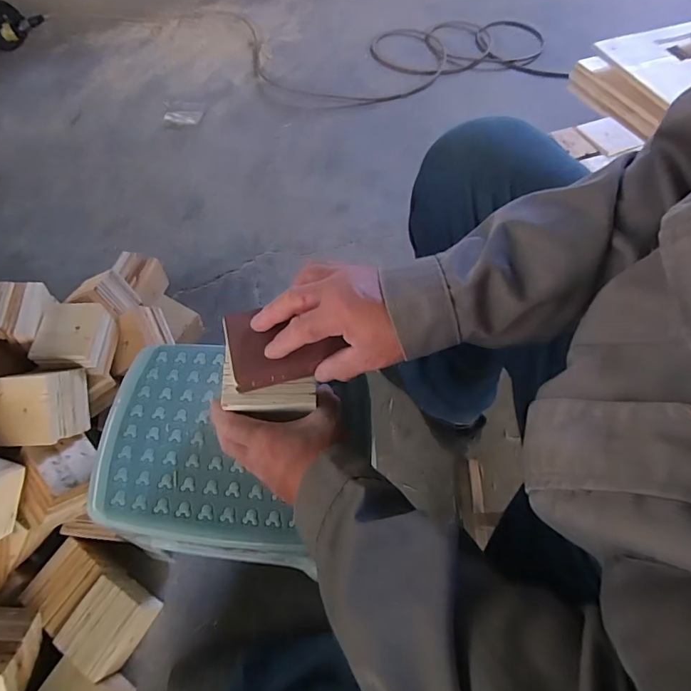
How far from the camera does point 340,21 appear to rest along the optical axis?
1.47m

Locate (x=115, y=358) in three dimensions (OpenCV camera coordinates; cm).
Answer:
(-38.6, 2.1, 71.4)

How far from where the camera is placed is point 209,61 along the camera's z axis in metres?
1.30

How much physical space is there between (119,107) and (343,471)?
4.496 ft

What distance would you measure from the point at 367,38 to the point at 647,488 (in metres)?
1.64

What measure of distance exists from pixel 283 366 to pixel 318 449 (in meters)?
0.08

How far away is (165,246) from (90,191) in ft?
1.10

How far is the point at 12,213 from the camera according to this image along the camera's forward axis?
3.414 feet

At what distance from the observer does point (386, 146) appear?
1.16 metres

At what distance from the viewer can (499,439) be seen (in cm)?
84.9

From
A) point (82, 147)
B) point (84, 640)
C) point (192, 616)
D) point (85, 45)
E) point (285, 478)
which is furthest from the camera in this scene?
point (85, 45)

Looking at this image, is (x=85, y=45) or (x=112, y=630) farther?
(x=85, y=45)

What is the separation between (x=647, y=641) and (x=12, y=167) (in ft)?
4.97

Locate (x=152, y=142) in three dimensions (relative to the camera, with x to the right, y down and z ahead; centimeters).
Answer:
(-55.4, -58.2, 119.0)

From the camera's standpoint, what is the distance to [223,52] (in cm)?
146.0

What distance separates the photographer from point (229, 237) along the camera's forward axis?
1006 millimetres

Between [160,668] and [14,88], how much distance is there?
1585mm

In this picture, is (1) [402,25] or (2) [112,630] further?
(1) [402,25]

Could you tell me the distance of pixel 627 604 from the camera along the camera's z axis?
22.1cm

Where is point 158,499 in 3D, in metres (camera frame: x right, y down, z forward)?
(-0.201, 0.163, 0.473)

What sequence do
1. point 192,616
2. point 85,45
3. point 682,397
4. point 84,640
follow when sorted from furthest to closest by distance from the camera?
point 85,45 → point 192,616 → point 84,640 → point 682,397

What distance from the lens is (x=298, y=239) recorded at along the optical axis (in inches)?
40.17
